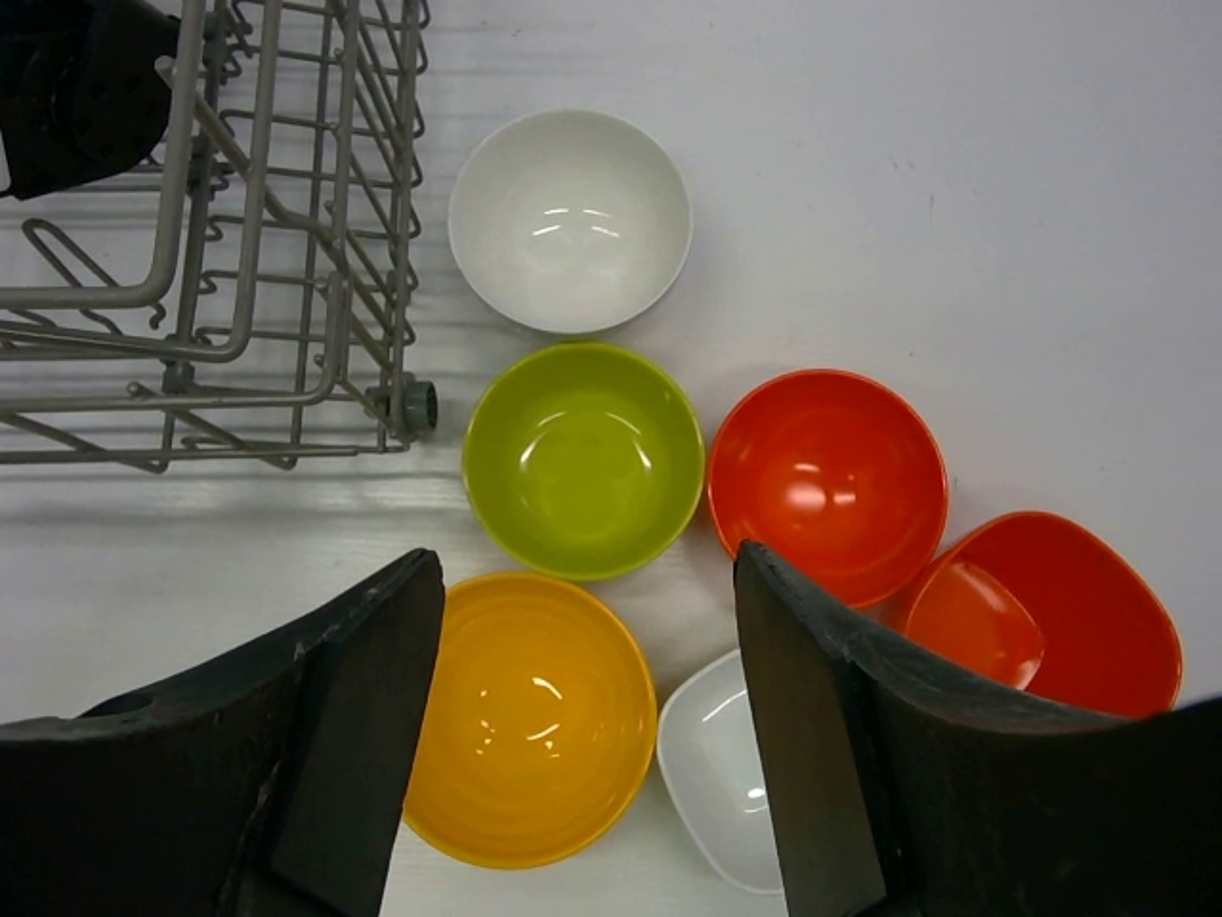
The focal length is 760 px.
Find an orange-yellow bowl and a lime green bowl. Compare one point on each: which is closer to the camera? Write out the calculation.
Orange-yellow bowl: at (541, 717), depth ≈ 35.7 cm
Lime green bowl: at (583, 449), depth ≈ 39.5 cm
Depths: 35.7 < 39.5
Closer to the camera: orange-yellow bowl
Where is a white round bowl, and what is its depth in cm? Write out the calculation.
Location: (569, 209)
Opposite edges: (449, 222), (692, 222)
Apparent span = 692 - 449 = 243 px
Actual span ≈ 11.9 cm
Distance = focal length · actual span / apparent span = 760 · 11.9 / 243 = 37.2 cm
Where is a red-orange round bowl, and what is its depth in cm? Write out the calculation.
Location: (825, 467)
Opposite edges: (718, 432), (941, 527)
Apparent span = √((941 - 718)² + (527 - 432)²) = 242 px
Actual span ≈ 11.3 cm
Distance = focal length · actual span / apparent span = 760 · 11.3 / 242 = 35.5 cm
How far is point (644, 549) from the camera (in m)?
0.361
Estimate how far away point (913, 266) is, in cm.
43.1
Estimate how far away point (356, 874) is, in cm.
9.9
